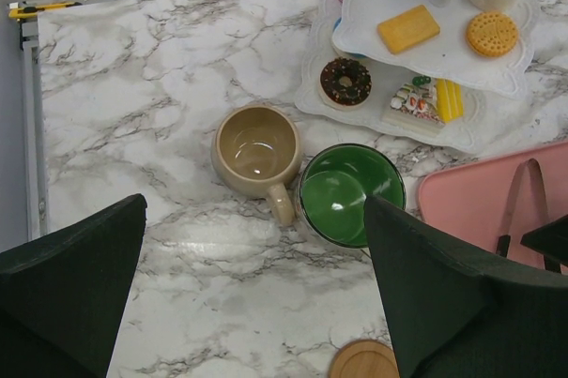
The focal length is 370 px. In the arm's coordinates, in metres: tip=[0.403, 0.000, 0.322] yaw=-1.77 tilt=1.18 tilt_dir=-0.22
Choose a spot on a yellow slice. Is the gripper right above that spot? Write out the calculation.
Yellow slice: at (450, 105)
Spot straight below the gripper: (254, 250)
Error right in the image ≈ 0.253 m
Error up in the image ≈ 0.179 m
Image right, in the arm's axes = (cos(yaw), sin(yaw)) = (cos(-1.77), sin(-1.77)) = (-0.198, -0.980)
Image up, in the arm's axes = (-sin(yaw), cos(yaw)) = (0.980, -0.198)
Move = error right * image right + error up * image up = 0.253 * (-0.198, -0.980) + 0.179 * (0.980, -0.198) = (0.125, -0.283) m
Goal = tip + move = (0.403, 0.000) + (0.125, -0.283) = (0.528, -0.283) m
Distance to move = sqrt(0.125^2 + (-0.283)^2) = 0.309 m
Lined up (within 0.02 m)? 0.309 >= 0.02, so no
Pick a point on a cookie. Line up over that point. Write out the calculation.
Cookie: at (491, 33)
Spot straight below the gripper: (254, 250)
Error right in the image ≈ 0.236 m
Error up in the image ≈ 0.201 m
Image right, in the arm's axes = (cos(yaw), sin(yaw)) = (cos(-1.77), sin(-1.77)) = (-0.198, -0.980)
Image up, in the arm's axes = (-sin(yaw), cos(yaw)) = (0.980, -0.198)
Move = error right * image right + error up * image up = 0.236 * (-0.198, -0.980) + 0.201 * (0.980, -0.198) = (0.150, -0.271) m
Goal = tip + move = (0.403, 0.000) + (0.150, -0.271) = (0.553, -0.271) m
Distance to move = sqrt(0.150^2 + (-0.271)^2) = 0.310 m
Already lined up (within 0.02 m)? 0.310 >= 0.02, so no
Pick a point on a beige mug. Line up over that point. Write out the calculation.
Beige mug: at (255, 150)
Spot straight below the gripper: (254, 250)
Error right in the image ≈ 0.001 m
Error up in the image ≈ 0.116 m
Image right, in the arm's axes = (cos(yaw), sin(yaw)) = (cos(-1.77), sin(-1.77)) = (-0.198, -0.980)
Image up, in the arm's axes = (-sin(yaw), cos(yaw)) = (0.980, -0.198)
Move = error right * image right + error up * image up = 0.001 * (-0.198, -0.980) + 0.116 * (0.980, -0.198) = (0.113, -0.024) m
Goal = tip + move = (0.403, 0.000) + (0.113, -0.024) = (0.516, -0.024) m
Distance to move = sqrt(0.113^2 + (-0.024)^2) = 0.116 m
Already lined up (within 0.02 m)? 0.116 >= 0.02, so no
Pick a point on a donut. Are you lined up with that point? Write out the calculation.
Donut: at (345, 82)
Spot straight below the gripper: (254, 250)
Error right in the image ≈ 0.116 m
Error up in the image ≈ 0.207 m
Image right, in the arm's axes = (cos(yaw), sin(yaw)) = (cos(-1.77), sin(-1.77)) = (-0.198, -0.980)
Image up, in the arm's axes = (-sin(yaw), cos(yaw)) = (0.980, -0.198)
Move = error right * image right + error up * image up = 0.116 * (-0.198, -0.980) + 0.207 * (0.980, -0.198) = (0.180, -0.155) m
Goal = tip + move = (0.403, 0.000) + (0.180, -0.155) = (0.583, -0.155) m
Distance to move = sqrt(0.180^2 + (-0.155)^2) = 0.238 m
Lined up (within 0.02 m)? 0.238 >= 0.02, so no
